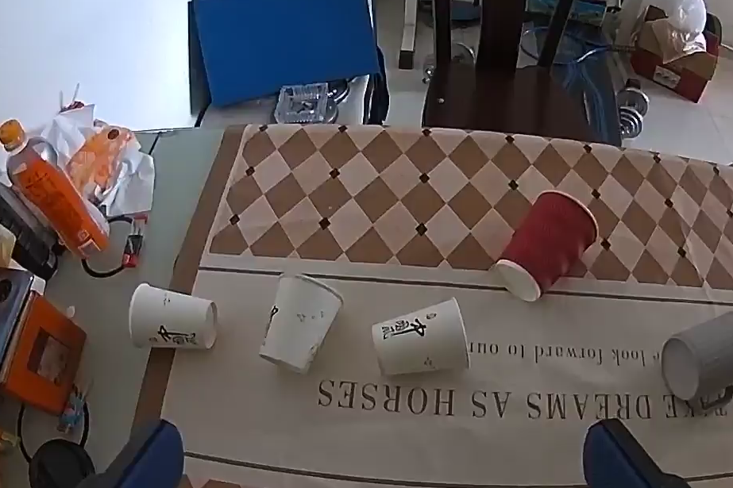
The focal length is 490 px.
If the image were rotated by 180 degrees, would the orange bottle at (55, 193) lie to the left or right of the red ribbed paper cup?
right
For a person facing the camera, which one is on their left, the grey ribbed mug or the red ribbed paper cup?
the grey ribbed mug
If the items were numbered upward starting from the bottom of the picture, which of the grey ribbed mug or the red ribbed paper cup gets the larger number?
the red ribbed paper cup
If this image were projected onto a thin translucent screen, which side of the orange bottle at (55, 193) would the grey ribbed mug seem to be on, right or left, to someone standing behind the screen?
left
Which way must the camera pan, right or left, for the orange box at (39, 351) to leave the frame without ever passing the middle?
right
